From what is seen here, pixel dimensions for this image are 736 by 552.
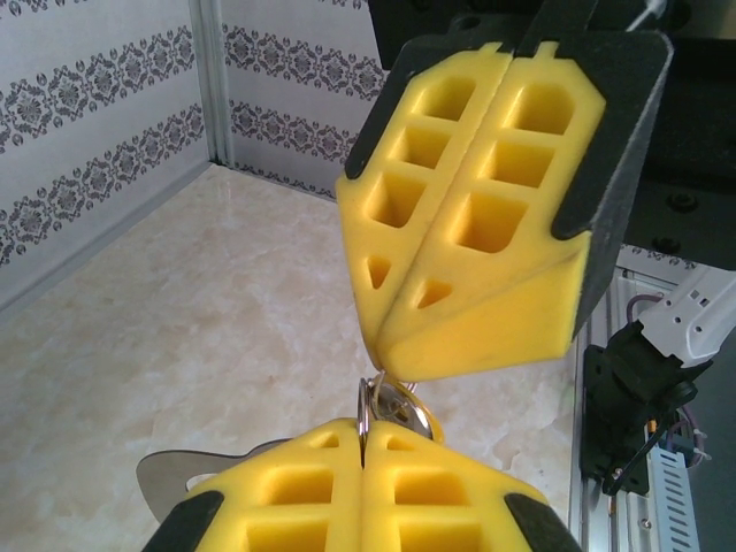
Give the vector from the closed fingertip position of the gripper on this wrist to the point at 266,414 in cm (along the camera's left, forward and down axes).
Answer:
(10.9, 42.4, 12.0)

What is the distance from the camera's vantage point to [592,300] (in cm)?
9.8

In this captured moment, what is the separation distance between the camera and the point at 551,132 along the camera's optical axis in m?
0.084

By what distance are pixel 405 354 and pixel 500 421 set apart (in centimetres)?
51.3

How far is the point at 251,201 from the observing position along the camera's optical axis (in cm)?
81.3

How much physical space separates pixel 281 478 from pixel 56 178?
0.712 m

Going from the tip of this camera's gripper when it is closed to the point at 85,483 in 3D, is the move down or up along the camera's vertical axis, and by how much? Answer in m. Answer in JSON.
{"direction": "down", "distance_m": 0.168}

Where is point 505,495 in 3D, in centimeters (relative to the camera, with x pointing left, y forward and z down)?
(-2.1, 6.4, 3.0)

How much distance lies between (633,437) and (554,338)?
54.7cm

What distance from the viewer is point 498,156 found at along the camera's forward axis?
83 mm

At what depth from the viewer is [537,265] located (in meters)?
0.071

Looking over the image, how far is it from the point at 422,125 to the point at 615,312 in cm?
72.4

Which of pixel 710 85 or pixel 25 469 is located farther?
pixel 25 469

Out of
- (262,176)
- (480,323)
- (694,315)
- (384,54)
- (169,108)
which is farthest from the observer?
(262,176)

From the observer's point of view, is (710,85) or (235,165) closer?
(710,85)

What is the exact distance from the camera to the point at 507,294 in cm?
7.3

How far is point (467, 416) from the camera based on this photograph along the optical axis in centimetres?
54.1

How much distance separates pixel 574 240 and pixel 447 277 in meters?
0.021

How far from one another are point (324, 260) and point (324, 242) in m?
0.045

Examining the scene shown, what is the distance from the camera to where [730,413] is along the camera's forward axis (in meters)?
0.583

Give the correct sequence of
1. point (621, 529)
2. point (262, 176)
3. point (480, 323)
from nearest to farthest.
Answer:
1. point (480, 323)
2. point (621, 529)
3. point (262, 176)

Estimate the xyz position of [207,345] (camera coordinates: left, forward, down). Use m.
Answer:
(0.196, 0.578, 0.084)

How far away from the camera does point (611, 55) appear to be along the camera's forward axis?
77 millimetres

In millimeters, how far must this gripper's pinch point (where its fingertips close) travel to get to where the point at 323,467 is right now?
23

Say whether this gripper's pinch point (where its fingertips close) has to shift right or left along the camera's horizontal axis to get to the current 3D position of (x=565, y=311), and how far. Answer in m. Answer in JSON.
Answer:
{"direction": "right", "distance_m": 0.035}

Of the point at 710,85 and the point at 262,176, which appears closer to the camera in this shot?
the point at 710,85

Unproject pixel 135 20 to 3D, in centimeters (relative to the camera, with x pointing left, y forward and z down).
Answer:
(33.2, 66.0, -38.3)
